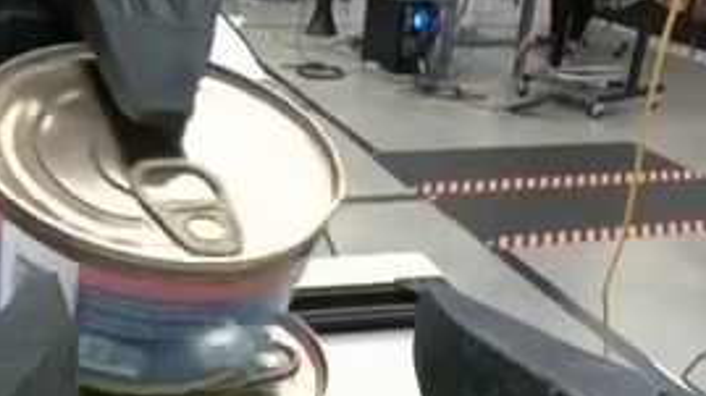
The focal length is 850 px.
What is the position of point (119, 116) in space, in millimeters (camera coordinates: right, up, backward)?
(-55, 19, -193)

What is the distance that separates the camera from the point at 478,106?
5236mm

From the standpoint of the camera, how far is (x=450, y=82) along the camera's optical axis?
5599 millimetres

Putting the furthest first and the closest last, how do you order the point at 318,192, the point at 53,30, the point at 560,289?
the point at 560,289 → the point at 53,30 → the point at 318,192

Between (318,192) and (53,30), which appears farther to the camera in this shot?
(53,30)

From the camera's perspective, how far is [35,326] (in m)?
0.09

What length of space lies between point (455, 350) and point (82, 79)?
135 millimetres

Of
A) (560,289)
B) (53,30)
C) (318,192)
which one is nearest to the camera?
(318,192)

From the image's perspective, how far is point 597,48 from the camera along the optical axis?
6.15m

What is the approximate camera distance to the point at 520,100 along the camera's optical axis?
5.35 m

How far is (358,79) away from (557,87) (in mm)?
1229

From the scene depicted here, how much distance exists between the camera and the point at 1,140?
168 millimetres

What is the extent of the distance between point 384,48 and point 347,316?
4.97m

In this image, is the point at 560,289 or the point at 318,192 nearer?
the point at 318,192

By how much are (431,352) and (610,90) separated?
568.9cm

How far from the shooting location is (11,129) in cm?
17.3

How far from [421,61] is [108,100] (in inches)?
219.97

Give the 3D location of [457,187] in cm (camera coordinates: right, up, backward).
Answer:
(44.3, 4.9, -395.4)

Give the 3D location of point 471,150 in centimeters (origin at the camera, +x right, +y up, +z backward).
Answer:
(56.1, 23.9, -444.1)

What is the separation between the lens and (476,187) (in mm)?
3979

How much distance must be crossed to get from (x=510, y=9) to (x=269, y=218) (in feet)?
20.37

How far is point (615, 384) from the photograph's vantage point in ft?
0.27
